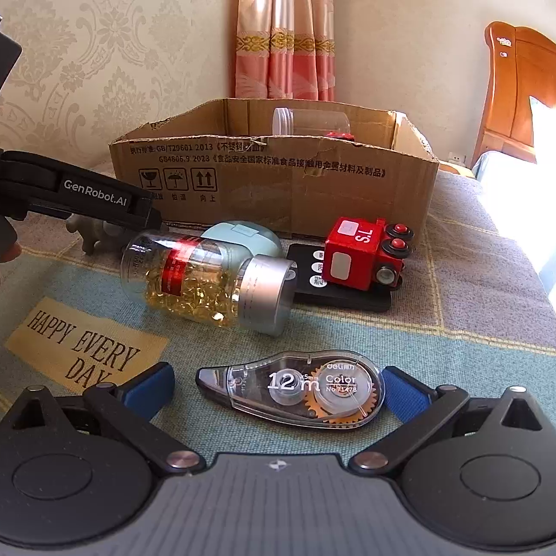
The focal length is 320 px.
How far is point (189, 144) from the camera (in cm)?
20.3
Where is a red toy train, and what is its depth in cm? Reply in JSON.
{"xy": [363, 252], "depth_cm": 17.0}
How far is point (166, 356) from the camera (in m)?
0.162
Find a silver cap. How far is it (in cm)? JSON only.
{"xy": [265, 296], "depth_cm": 14.5}
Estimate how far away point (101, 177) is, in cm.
12.3
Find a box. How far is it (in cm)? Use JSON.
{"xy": [213, 163], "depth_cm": 21.0}
